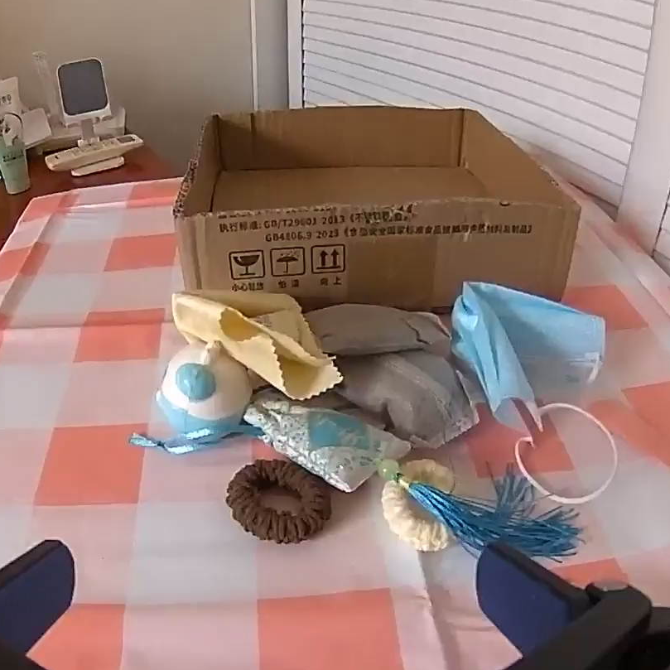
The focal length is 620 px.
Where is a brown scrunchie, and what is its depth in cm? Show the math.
Position in the image: (277, 503)
Edge pixels: (233, 476), (325, 528)
Apparent size = √((325 − 233)² + (528 − 476)²) = 106 px
Physical size ≈ 4.9 cm
Depth = focal length × physical size / apparent size = 620 × 4.9 / 106 = 28.7 cm
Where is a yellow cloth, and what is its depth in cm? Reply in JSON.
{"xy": [255, 338], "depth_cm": 29.5}
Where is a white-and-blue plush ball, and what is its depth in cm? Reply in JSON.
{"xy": [201, 392], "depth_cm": 29.1}
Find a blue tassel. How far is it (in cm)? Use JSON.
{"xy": [483, 520], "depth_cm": 25.9}
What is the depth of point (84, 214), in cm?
53.7
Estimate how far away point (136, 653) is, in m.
0.232
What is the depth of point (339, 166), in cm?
56.7
